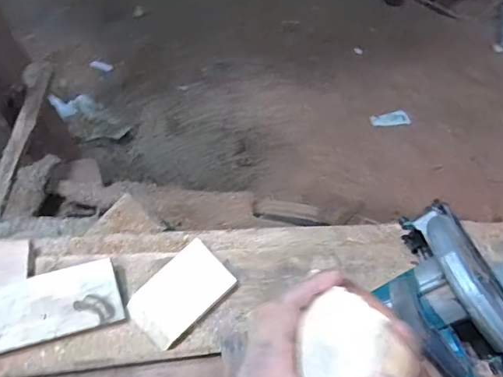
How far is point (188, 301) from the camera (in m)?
0.810
